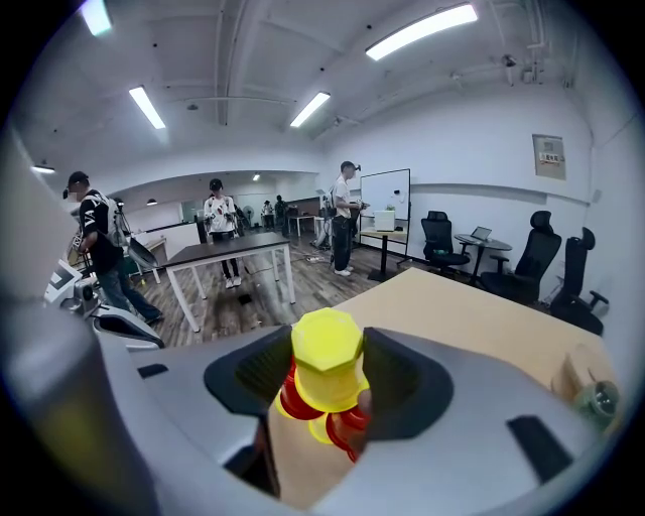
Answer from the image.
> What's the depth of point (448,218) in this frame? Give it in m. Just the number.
2.07
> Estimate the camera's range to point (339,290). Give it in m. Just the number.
1.98
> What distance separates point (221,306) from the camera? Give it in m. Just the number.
1.62
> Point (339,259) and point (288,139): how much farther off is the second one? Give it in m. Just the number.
1.29
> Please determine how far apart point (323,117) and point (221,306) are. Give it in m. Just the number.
4.44
